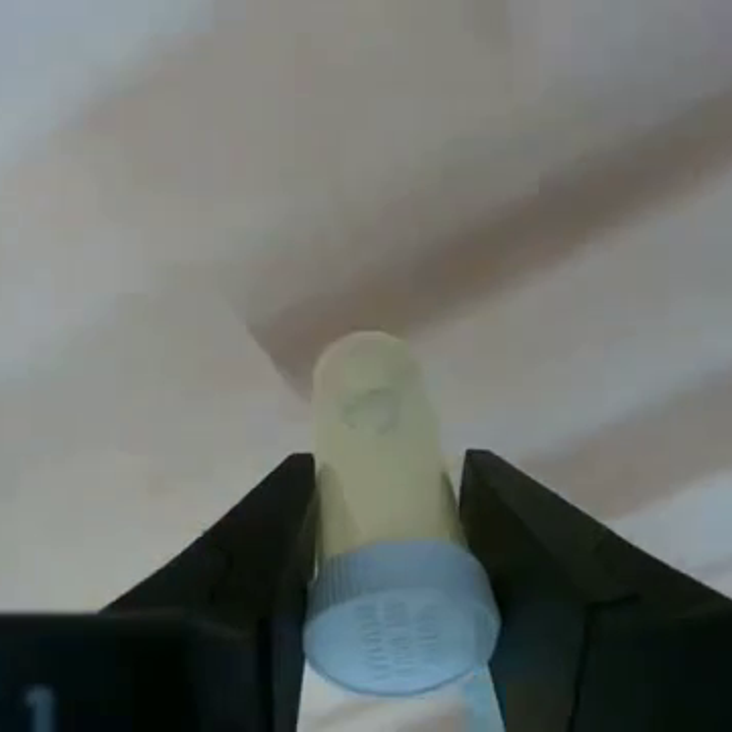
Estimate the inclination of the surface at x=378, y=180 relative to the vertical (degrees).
90
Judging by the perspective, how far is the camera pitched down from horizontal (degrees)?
56
